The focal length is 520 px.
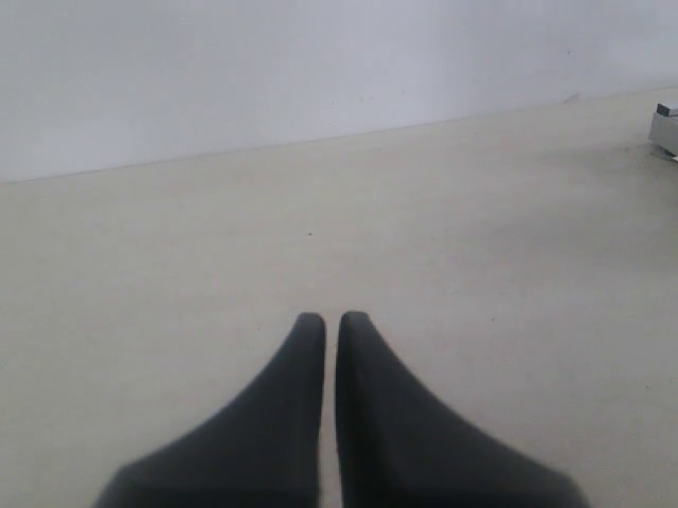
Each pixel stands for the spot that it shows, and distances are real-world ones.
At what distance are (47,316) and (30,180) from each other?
31.3 centimetres

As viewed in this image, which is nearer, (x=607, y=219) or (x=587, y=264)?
(x=587, y=264)

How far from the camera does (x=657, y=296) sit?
373 millimetres

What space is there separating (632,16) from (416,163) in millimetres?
325

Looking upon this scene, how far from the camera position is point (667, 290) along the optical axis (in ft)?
1.236

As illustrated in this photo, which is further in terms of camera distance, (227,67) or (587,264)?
(227,67)

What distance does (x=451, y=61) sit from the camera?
2.104 ft

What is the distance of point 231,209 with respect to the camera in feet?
1.807

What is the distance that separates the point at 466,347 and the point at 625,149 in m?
0.345

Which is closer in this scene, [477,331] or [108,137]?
[477,331]

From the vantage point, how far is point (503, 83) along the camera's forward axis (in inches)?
26.13

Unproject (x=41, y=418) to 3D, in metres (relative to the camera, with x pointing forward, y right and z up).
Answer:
(0.343, -0.192, -0.122)

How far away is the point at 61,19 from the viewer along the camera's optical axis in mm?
568

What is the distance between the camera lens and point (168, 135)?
2.146 feet

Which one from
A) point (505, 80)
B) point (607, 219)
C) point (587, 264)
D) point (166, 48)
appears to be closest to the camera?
point (587, 264)

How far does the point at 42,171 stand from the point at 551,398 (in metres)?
0.635

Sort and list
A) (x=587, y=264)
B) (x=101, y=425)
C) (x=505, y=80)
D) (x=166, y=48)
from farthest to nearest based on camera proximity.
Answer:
(x=505, y=80) → (x=166, y=48) → (x=587, y=264) → (x=101, y=425)

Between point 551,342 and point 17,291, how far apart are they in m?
0.441

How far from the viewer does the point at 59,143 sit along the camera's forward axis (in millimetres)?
645

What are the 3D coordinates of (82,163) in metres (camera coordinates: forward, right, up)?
(0.663, -0.321, 0.085)

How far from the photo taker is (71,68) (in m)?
0.598

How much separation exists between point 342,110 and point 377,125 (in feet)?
0.167

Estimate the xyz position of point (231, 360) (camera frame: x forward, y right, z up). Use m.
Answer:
(0.367, -0.074, -0.091)
